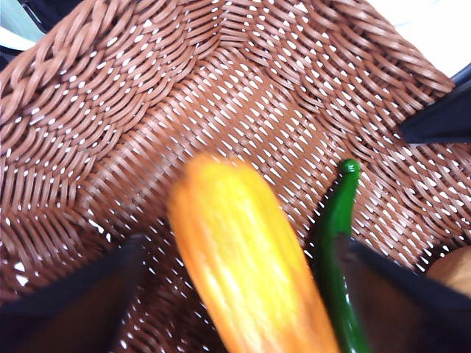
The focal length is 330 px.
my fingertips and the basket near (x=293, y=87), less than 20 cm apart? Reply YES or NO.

YES.

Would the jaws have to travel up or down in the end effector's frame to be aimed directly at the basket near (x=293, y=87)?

Up.

